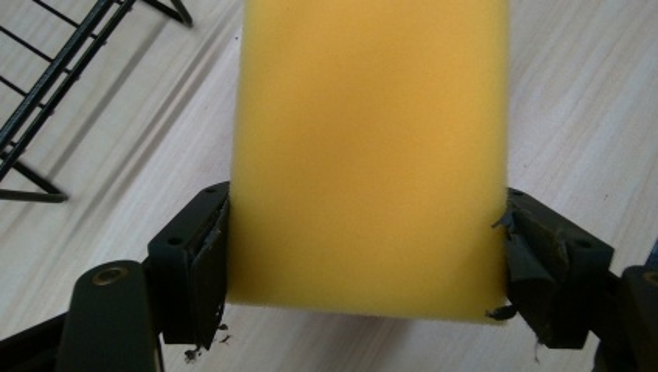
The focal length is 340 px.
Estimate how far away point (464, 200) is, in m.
0.081
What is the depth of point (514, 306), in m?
0.080
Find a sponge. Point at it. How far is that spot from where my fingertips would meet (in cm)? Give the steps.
Where the fingertips would meet: at (359, 205), depth ≈ 11.2 cm
Sponge: at (368, 171), depth ≈ 8.1 cm
Ahead = object depth - fingertip depth = 8.1 - 11.2 = -3.1 cm
Right of the fingertips ≈ -0.1 cm
Down from the fingertips ≈ -1.0 cm
Distance = √(ahead² + right² + down²) = √((-3.1)² + (-0.1)² + (-1.0)²) = 3.3 cm
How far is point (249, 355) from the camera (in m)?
0.142
